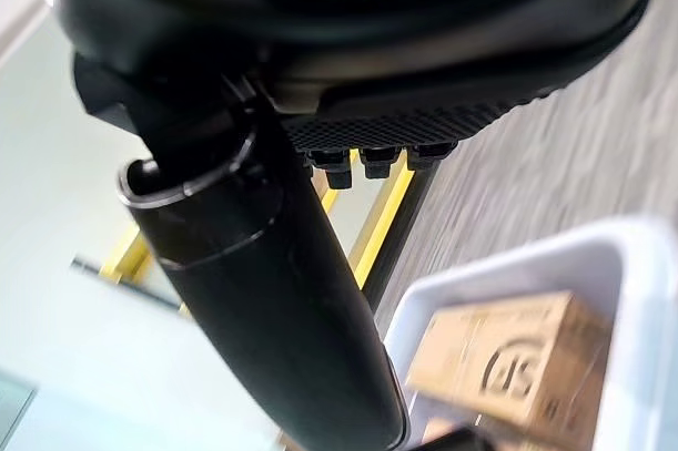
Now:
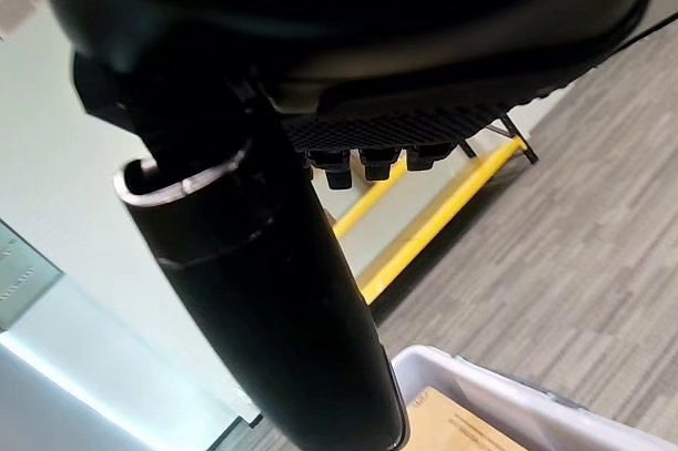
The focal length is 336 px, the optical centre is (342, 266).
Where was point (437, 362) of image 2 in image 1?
[436, 285]
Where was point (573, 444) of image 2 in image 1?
[550, 267]
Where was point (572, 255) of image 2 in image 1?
[506, 198]
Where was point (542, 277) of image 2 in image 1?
[490, 225]
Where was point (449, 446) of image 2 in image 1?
[468, 333]
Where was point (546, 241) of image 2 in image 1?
[482, 196]
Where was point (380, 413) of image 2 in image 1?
on the gripper
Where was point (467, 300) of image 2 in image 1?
[437, 270]
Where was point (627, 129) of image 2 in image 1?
hidden
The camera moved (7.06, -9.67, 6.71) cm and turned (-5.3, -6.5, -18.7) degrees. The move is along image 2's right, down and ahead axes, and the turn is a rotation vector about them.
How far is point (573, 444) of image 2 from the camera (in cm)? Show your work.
Match in image 1: (550, 267)
Lens distortion: small
Without the rotation = (550, 267) rotated by (5.3, 6.5, 18.7) degrees = (598, 314)
Disparity in y = 314 - 444 = -130 px
Pixels from centre = 314 - 266 = 48 px
Depth = (focal length * move down - pixels from centre * move ahead) / disparity = (336 * (-9.67) - 48 * 6.71) / (-130) = (-3249.12 - 322.08) / (-130) = -3571.2 / (-130) = 27.5 cm
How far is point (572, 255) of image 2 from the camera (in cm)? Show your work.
Match in image 1: (506, 198)
Lens distortion: small
Without the rotation = (506, 198) rotated by (5.3, 6.5, 18.7) degrees = (579, 228)
Disparity in y = 228 - 255 = -27 px
Pixels from centre = 228 - 266 = -38 px
Depth = (focal length * move down - pixels from centre * move ahead) / disparity = (336 * (-9.67) - (-38) * 6.71) / (-27) = (-3249.12 - (-254.98)) / (-27) = -2994.14 / (-27) = 110.9 cm
